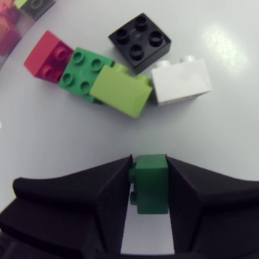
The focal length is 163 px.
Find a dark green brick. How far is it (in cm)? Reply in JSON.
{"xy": [151, 191], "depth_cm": 9.0}
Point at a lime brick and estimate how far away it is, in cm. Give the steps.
Pixel: (122, 89)
Endpoints: (112, 106), (129, 74)
Size in pixels = sqrt((129 - 112)^2 + (106 - 74)^2) = 36 px
Real size: about 2.0 cm
Depth = focal length * real size / size in pixels = 163 * 2.0 / 36 = 9.1 cm
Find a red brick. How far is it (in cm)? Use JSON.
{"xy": [48, 55], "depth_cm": 9.0}
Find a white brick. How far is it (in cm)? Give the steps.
Pixel: (181, 81)
Endpoints: (177, 63), (185, 98)
Size in pixels = sqrt((185 - 177)^2 + (98 - 63)^2) = 36 px
Real size: about 2.0 cm
Depth = focal length * real size / size in pixels = 163 * 2.0 / 36 = 9.1 cm
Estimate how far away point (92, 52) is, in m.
0.101
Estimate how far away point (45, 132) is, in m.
0.123
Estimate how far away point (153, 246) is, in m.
0.120
